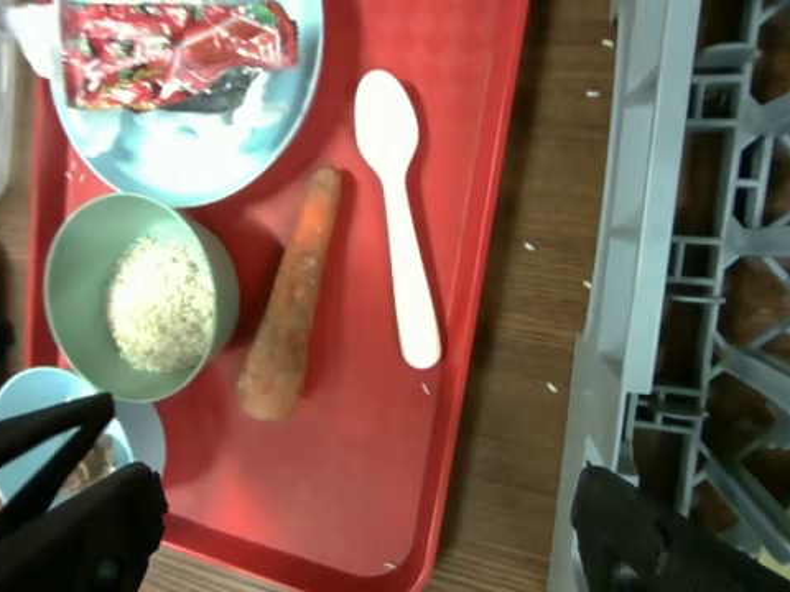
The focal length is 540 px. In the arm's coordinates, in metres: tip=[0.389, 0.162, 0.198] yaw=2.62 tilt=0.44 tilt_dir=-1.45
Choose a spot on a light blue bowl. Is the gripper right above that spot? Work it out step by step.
Light blue bowl: at (43, 387)
Going straight down, the gripper lands at: (466, 332)
Offset right in the image ≈ -0.264 m
Offset up in the image ≈ -0.046 m
Image right, in the arm's axes = (cos(yaw), sin(yaw)) = (cos(2.62), sin(2.62)) = (-0.867, 0.498)
Image up, in the arm's axes = (-sin(yaw), cos(yaw)) = (-0.498, -0.867)
Move = offset right × image right + offset up × image up = -0.264 × (-0.867, 0.498) + (-0.046) × (-0.498, -0.867) = (0.252, -0.092) m
New position = tip + move = (0.389, 0.162) + (0.252, -0.092) = (0.641, 0.070) m
Distance to move = √(0.252² + (-0.092)²) = 0.268 m
Lined up (within 0.02 m)? 0.268 ≥ 0.02, so no
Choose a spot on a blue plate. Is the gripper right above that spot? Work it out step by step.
Blue plate: at (181, 163)
Going straight down, the gripper lands at: (466, 332)
Offset right in the image ≈ -0.171 m
Offset up in the image ≈ 0.094 m
Image right, in the arm's axes = (cos(yaw), sin(yaw)) = (cos(2.62), sin(2.62)) = (-0.867, 0.498)
Image up, in the arm's axes = (-sin(yaw), cos(yaw)) = (-0.498, -0.867)
Move = offset right × image right + offset up × image up = -0.171 × (-0.867, 0.498) + 0.094 × (-0.498, -0.867) = (0.101, -0.167) m
New position = tip + move = (0.389, 0.162) + (0.101, -0.167) = (0.490, -0.005) m
Distance to move = √(0.101² + (-0.167)²) = 0.195 m
Lined up (within 0.02 m)? 0.195 ≥ 0.02, so no
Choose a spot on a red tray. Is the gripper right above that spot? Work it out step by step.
Red tray: at (306, 495)
Going straight down, the gripper lands at: (466, 332)
Offset right in the image ≈ -0.097 m
Offset up in the image ≈ -0.110 m
Image right, in the arm's axes = (cos(yaw), sin(yaw)) = (cos(2.62), sin(2.62)) = (-0.867, 0.498)
Image up, in the arm's axes = (-sin(yaw), cos(yaw)) = (-0.498, -0.867)
Move = offset right × image right + offset up × image up = -0.097 × (-0.867, 0.498) + (-0.110) × (-0.498, -0.867) = (0.139, 0.047) m
New position = tip + move = (0.389, 0.162) + (0.139, 0.047) = (0.528, 0.209) m
Distance to move = √(0.139² + 0.047²) = 0.147 m
Lined up (within 0.02 m)? 0.147 ≥ 0.02, so no
